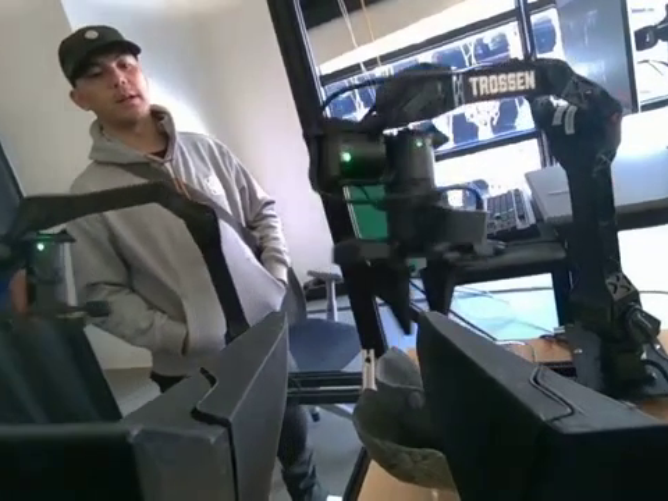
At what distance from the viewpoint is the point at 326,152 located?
447 mm

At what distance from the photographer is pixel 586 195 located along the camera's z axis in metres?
0.597

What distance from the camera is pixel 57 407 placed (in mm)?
2028

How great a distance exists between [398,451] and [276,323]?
41.3 centimetres

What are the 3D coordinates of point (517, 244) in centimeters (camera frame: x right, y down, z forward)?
(49.5, -1.7, 123.7)

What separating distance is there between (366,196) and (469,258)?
0.128 metres

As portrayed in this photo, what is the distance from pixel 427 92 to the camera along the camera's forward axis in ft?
1.480

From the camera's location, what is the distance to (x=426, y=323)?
100 mm

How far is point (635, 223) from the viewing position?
105.4cm

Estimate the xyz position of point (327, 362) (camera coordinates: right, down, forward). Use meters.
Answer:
(-0.029, 0.485, 1.953)

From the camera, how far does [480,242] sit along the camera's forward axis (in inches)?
18.47

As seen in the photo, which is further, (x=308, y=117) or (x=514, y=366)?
(x=308, y=117)

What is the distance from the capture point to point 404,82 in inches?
17.89

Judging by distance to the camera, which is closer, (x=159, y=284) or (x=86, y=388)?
(x=159, y=284)

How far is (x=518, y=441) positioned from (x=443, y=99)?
448mm

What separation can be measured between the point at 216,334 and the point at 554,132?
73.8 cm

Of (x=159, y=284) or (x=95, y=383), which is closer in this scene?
(x=159, y=284)

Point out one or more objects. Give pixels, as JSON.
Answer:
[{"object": "grey hoodie", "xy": [149, 258]}]
